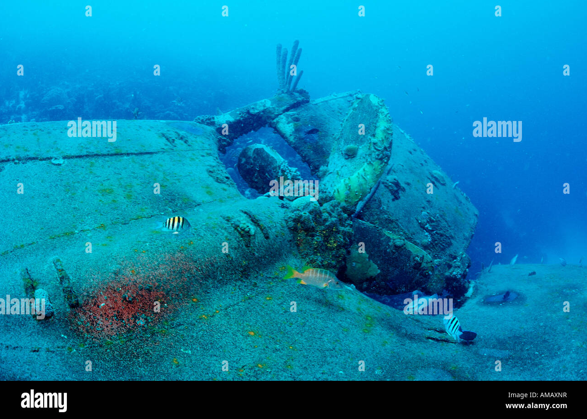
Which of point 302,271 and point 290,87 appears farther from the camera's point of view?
point 290,87

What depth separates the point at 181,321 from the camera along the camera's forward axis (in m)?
2.72

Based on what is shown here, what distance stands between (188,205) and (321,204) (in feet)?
7.65

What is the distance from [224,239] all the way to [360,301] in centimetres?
197

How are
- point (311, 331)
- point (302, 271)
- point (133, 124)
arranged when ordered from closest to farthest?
point (311, 331) → point (302, 271) → point (133, 124)

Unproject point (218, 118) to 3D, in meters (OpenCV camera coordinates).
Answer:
(-2.31, -2.82, 8.65)

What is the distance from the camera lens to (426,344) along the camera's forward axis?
3.23 m

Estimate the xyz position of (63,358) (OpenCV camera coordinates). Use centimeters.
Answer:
(-176, 114, 215)

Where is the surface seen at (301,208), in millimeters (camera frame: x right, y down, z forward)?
(140, -16, 4562)

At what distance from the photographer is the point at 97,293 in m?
2.57

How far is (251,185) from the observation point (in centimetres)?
782

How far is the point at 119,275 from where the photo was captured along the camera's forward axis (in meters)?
2.72

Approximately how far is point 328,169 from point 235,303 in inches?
149

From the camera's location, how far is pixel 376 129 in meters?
5.02

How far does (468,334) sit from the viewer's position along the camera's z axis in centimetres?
341

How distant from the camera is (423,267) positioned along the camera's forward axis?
17.6ft

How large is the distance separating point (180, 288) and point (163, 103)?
72.1ft

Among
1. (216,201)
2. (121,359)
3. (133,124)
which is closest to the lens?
(121,359)

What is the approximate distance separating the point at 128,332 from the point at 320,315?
1.92 m

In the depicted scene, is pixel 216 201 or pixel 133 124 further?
pixel 133 124

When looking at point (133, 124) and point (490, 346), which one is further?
point (133, 124)
